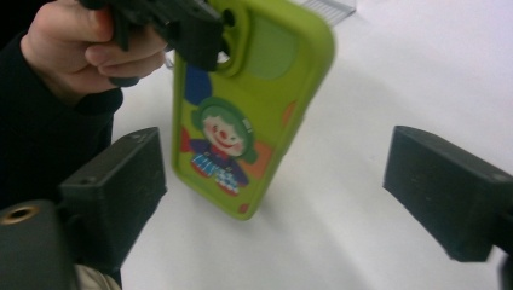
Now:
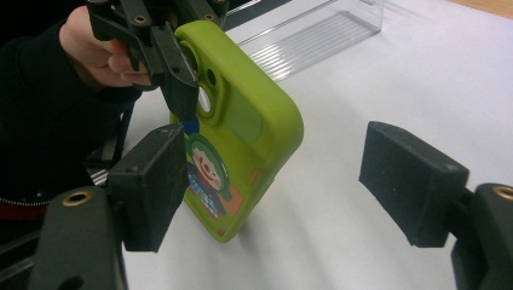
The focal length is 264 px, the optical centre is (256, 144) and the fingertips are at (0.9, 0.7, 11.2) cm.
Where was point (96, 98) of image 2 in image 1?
[74, 111]
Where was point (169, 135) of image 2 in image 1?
[140, 141]
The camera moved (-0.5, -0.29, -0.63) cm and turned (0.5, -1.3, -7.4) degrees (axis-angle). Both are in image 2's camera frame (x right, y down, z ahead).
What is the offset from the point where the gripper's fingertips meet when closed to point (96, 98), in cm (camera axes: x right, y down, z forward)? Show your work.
In image 1: (74, 111)
Lens distortion: small
With the camera's turn undone = (74, 111) rotated by (-0.5, 1.3, 7.4) degrees = (88, 91)
Shift in x = 88 - 96 = -8 px, too small to triangulate
Depth by eye ≈ 25.6 cm
Right of the camera ≈ -15.7 cm
Down from the camera ≈ -4.5 cm
From the fingertips = (right, down, depth) - fingertips = (-15.7, -4.5, 25.6) - (0.9, 0.7, 11.2) = (-16.6, -5.2, 14.4) cm
Between the fingers? no
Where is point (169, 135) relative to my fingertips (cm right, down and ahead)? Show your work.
In image 1: (140, 141)
Lens distortion: small
With the camera's turn undone = (140, 141) rotated by (-0.5, 1.3, 7.4) degrees = (148, 129)
Shift in x = 148 - 169 = -21 px
Pixels from centre = 148 - 256 = -108 px
Depth = (focal length · move right - pixels from centre · move ahead) / shift = (264 · (-0.5) - (-108) · (-0.63)) / (-21) = (-132 - 68.04) / (-21) = -200.04 / (-21) = 9.5 cm
Right of the camera = (x - centre x) · depth / focal length = (169 - 256) · 9.5 / 264 = -3.1 cm
Down from the camera = (y - centre y) · depth / focal length = (135 - 144) · 9.5 / 264 = -0.3 cm
From the fingertips = (right, down, depth) - fingertips = (-3.1, -0.3, 9.5) - (0.9, 0.7, 11.2) = (-4.0, -1.0, -1.7) cm
Between the fingers? maybe
